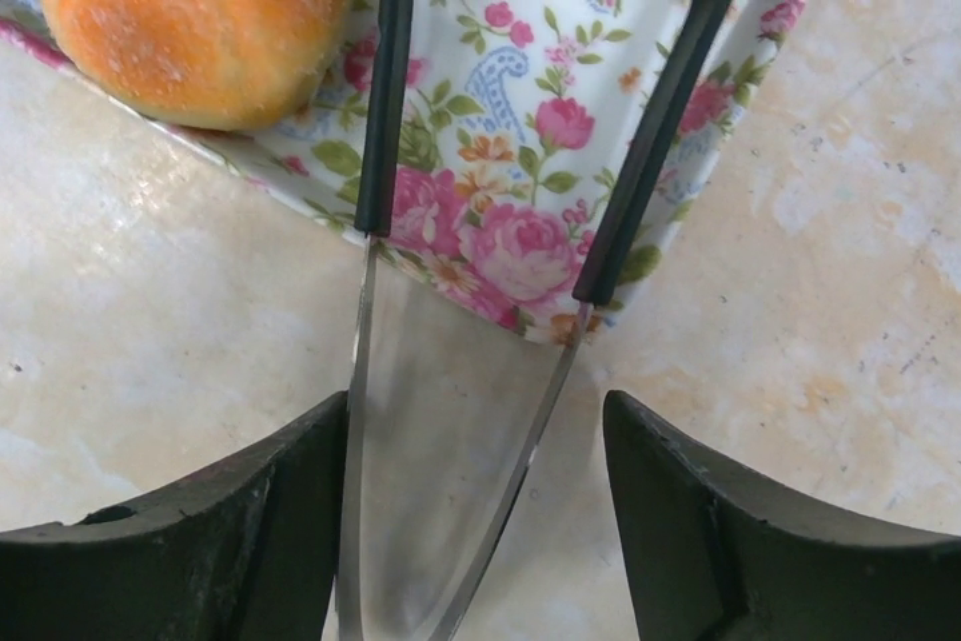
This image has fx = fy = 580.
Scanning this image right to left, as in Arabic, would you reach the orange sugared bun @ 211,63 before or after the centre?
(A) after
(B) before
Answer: A
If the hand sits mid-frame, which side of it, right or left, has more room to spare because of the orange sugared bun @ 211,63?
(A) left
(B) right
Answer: B
